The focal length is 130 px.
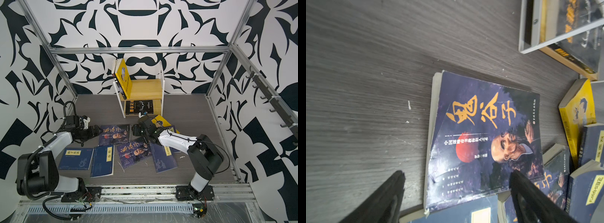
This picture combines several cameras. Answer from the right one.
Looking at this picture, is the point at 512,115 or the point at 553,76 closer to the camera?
the point at 512,115

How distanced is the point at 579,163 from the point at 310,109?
1.671 ft

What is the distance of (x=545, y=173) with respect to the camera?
0.842ft

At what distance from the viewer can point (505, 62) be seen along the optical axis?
0.698 ft

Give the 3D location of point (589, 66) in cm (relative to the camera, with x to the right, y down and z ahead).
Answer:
(29.3, -9.1, 26.6)

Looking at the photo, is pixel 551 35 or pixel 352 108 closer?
pixel 352 108

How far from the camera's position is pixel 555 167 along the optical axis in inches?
10.61

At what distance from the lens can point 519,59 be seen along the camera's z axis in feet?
0.76

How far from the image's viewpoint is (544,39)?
199 mm

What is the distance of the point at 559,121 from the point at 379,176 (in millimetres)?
382

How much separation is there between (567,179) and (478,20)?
375 mm

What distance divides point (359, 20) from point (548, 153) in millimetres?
374

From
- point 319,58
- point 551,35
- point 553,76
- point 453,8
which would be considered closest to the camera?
point 319,58

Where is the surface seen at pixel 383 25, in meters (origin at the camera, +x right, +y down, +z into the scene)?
(-0.074, -0.083, 0.127)

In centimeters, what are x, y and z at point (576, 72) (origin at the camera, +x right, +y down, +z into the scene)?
(34.3, -10.5, 34.9)

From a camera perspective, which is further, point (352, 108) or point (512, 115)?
point (512, 115)

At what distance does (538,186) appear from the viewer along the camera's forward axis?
24.7 cm

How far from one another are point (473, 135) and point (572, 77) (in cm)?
35.9

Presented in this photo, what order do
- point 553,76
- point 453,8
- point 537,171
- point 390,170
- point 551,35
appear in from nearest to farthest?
point 390,170 → point 453,8 → point 551,35 → point 537,171 → point 553,76

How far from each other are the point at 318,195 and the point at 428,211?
3.97 inches

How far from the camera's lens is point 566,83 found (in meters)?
0.32

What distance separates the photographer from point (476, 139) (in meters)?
0.17

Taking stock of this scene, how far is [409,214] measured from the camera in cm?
14.8
